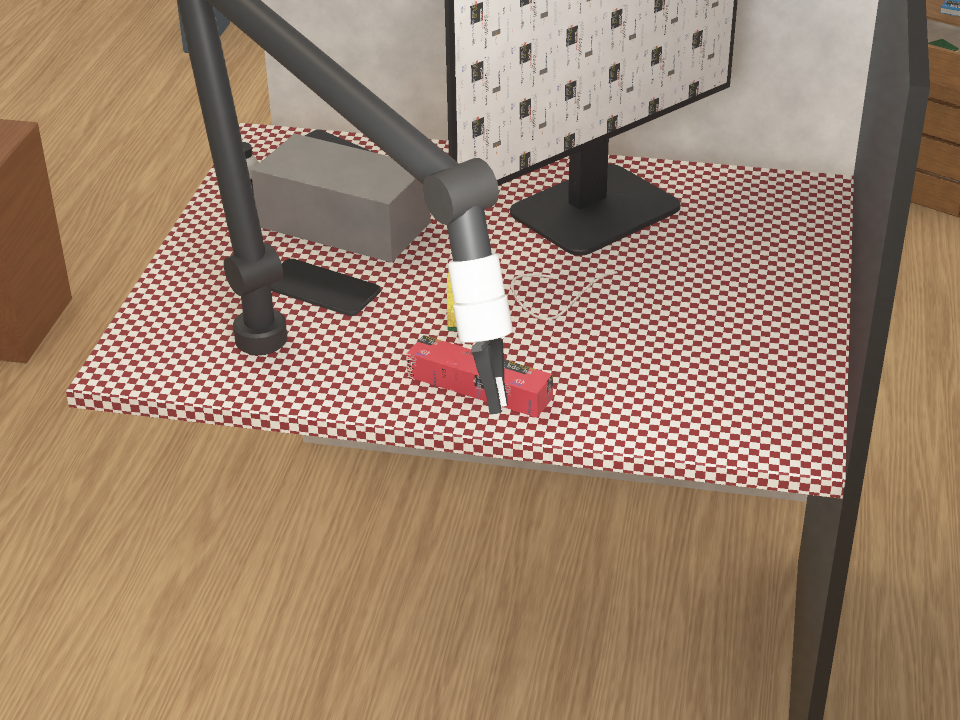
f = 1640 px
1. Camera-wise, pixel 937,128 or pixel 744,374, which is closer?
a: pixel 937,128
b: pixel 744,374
b
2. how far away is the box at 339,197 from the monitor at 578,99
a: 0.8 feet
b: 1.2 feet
b
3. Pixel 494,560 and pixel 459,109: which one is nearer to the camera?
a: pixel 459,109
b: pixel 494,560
a
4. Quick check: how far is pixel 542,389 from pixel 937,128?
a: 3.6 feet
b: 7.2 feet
b
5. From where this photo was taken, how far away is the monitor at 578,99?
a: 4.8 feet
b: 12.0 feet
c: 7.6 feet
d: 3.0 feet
c
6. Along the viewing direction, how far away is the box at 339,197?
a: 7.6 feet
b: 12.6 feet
a
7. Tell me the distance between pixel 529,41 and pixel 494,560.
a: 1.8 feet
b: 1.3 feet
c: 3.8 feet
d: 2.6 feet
c
